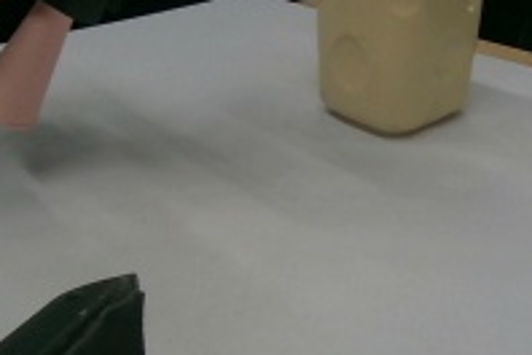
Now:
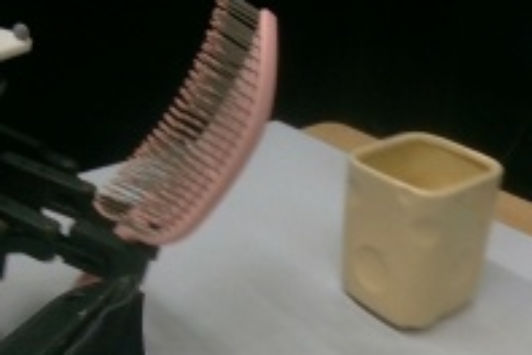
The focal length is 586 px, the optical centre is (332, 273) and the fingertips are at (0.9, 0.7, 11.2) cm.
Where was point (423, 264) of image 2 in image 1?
[405, 39]
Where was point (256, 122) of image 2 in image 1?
out of view
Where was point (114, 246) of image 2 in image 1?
out of view
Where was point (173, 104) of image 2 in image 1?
out of view
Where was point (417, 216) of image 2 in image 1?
out of view
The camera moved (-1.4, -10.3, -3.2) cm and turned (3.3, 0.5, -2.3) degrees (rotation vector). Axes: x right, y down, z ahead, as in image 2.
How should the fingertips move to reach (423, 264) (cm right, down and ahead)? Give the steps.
In image 1: (405, 39)
Lens distortion: small
Corrected for the turn = (405, 39) rotated by (-3.3, -0.5, 2.3) degrees = (407, 80)
Shift in y = 80 - 264 = -184 px
Pixels from centre = 80 - 273 = -193 px
Depth = (focal length * move down - pixels from centre * move ahead) / shift = (586 * (-10.3) - (-193) * (-3.2)) / (-184) = (-6035.8 - 617.6) / (-184) = -6653.4 / (-184) = 36.2 cm
Right of the camera = (x - centre x) * depth / focal length = (423 - 332) * 36.2 / 586 = 5.6 cm
Down from the camera = (y - centre y) * depth / focal length = (264 - 273) * 36.2 / 586 = -0.6 cm
From the fingertips = (right, down, depth) - fingertips = (5.6, -0.6, 36.2) - (0.9, 0.7, 11.2) = (4.7, -1.3, 25.0) cm
Between the fingers? no
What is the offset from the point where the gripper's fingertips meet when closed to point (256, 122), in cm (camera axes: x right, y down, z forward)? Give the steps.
In image 1: out of view, so can't triangulate
Depth by eye ~ 23.9 cm
Right of the camera = (x - centre x) * depth / focal length = (256 - 332) * 23.9 / 586 = -3.1 cm
Down from the camera = (y - centre y) * depth / focal length = (122 - 273) * 23.9 / 586 = -6.2 cm
From the fingertips = (right, down, depth) - fingertips = (-3.1, -6.2, 23.9) - (0.9, 0.7, 11.2) = (-4.0, -6.9, 12.7) cm
Between the fingers? no
